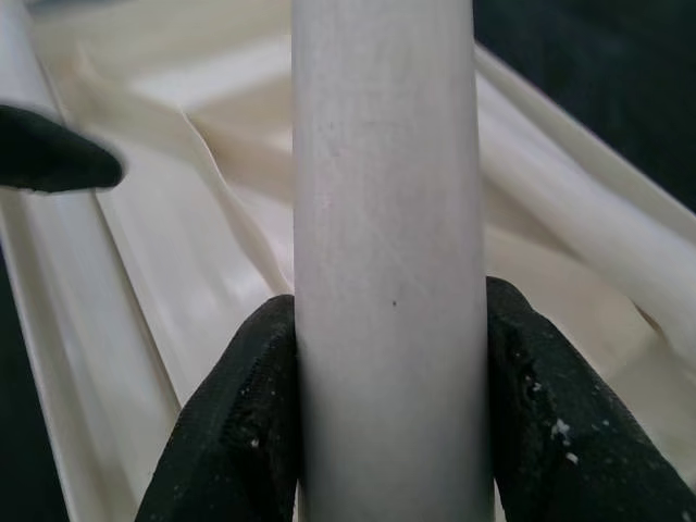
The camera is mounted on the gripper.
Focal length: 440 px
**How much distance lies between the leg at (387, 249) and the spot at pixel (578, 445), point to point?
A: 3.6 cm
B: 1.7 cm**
A: 3.6 cm

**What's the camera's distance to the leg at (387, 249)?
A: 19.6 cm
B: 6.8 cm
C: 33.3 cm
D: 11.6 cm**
B: 6.8 cm

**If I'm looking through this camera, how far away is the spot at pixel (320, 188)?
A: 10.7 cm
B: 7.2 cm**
B: 7.2 cm

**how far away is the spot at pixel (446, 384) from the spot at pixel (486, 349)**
1.1 cm

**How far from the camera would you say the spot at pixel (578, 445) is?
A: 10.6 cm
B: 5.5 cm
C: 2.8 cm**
B: 5.5 cm

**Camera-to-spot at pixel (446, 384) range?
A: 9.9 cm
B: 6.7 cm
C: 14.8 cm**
B: 6.7 cm

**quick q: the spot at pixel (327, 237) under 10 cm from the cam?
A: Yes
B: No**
A: Yes

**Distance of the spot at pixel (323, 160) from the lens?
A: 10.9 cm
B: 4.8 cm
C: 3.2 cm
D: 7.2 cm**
D: 7.2 cm

